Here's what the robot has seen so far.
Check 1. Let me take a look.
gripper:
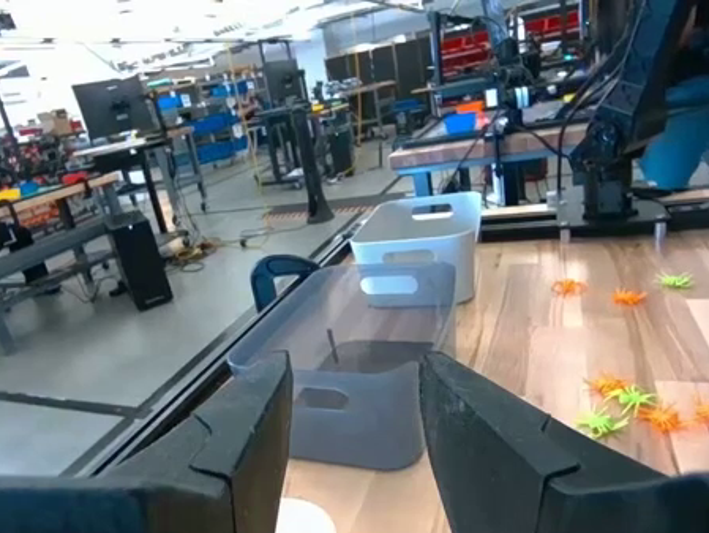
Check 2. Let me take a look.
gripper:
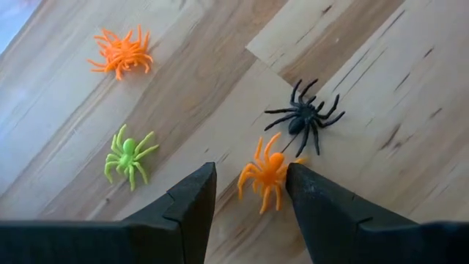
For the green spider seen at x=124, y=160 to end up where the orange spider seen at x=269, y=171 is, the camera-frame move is 3 inches right, 0 inches down and 1 inch back.
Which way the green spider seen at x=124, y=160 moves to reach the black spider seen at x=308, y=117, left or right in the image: right.
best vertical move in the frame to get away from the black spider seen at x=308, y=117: down
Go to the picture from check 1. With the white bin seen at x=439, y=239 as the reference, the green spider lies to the right in the picture.
